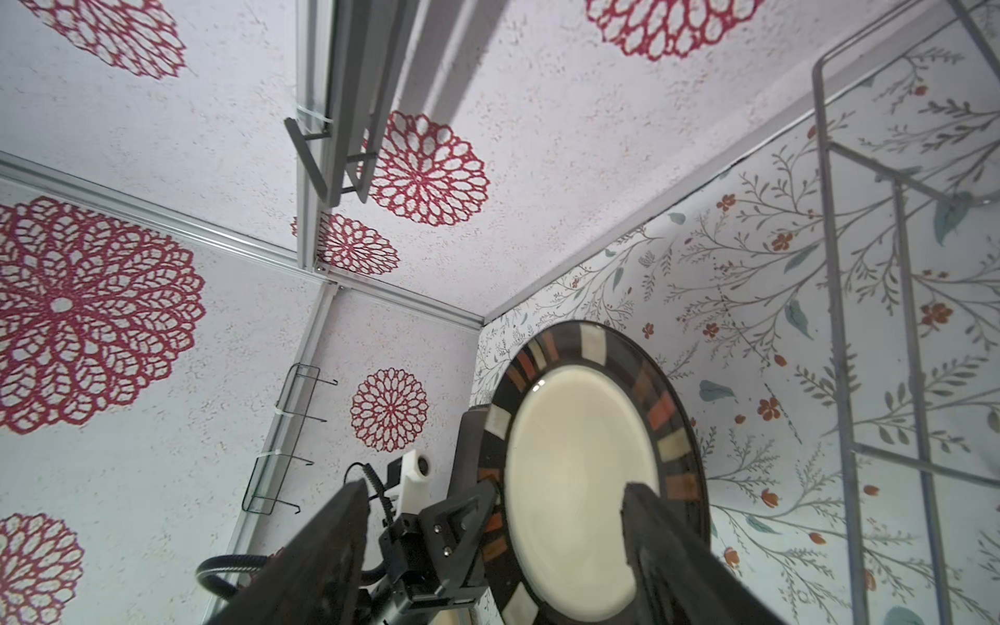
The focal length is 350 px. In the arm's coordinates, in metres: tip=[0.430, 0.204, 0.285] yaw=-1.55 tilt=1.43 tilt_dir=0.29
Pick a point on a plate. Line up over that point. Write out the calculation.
Plate: at (588, 426)
Where the gripper would land: (941, 583)
Offset right in the picture ≈ -0.102 m
Offset up in the picture ≈ 0.101 m
Picture right, in the arm's axes = (cos(yaw), sin(yaw)) = (cos(-1.55), sin(-1.55)) = (0.021, -1.000)
Picture up, in the arm's axes = (-sin(yaw), cos(yaw)) = (1.000, 0.021)
Move = offset right × picture right + offset up × picture up = -0.102 × (0.021, -1.000) + 0.101 × (1.000, 0.021) = (0.099, 0.104) m
Target = tip + move = (0.430, 0.204) + (0.099, 0.104) = (0.529, 0.308) m
Distance to move = √(0.099² + 0.104²) = 0.144 m
Lined up before moving (within 0.02 m)? 0.144 ≥ 0.02, so no
